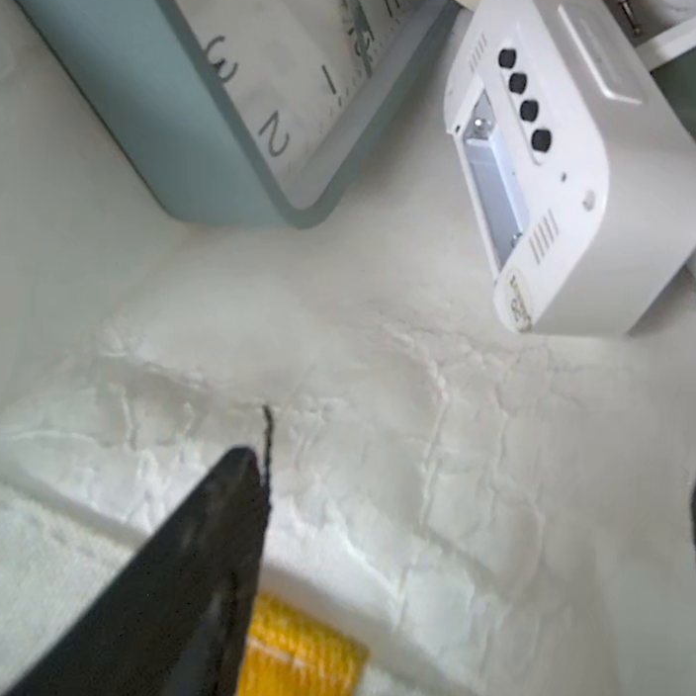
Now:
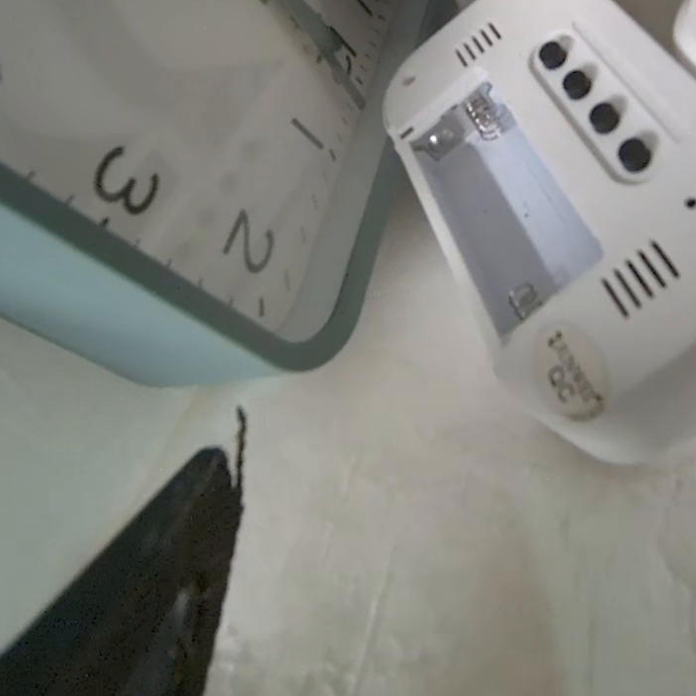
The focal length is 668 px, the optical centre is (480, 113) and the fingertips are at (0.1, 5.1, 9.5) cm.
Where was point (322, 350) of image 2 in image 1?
[310, 220]
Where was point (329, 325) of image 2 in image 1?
[314, 207]
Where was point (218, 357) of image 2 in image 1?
[249, 198]
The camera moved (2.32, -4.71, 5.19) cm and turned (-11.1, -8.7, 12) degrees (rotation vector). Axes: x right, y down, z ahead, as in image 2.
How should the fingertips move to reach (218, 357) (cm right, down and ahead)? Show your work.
Same point in image 1: (249, 198)
Lens distortion: small
Without the rotation = (249, 198) rotated by (11.1, 8.7, -12) degrees = (367, 102)
Shift in y = 102 - 357 = -255 px
Pixels from centre = 102 - 113 = -11 px
Depth = (focal length * move down - pixels from centre * move ahead) / shift = (668 * (-4.71) - (-11) * 5.19) / (-255) = (-3146.28 - (-57.09)) / (-255) = -3089.19 / (-255) = 12.1 cm
Right of the camera: about -4.7 cm
Down from the camera: about 4.1 cm
From the fingertips = (right, down, depth) - fingertips = (-4.7, 4.1, 12.1) - (0.1, 5.1, 9.5) = (-4.8, -1.0, 2.6) cm
Between the fingers? no
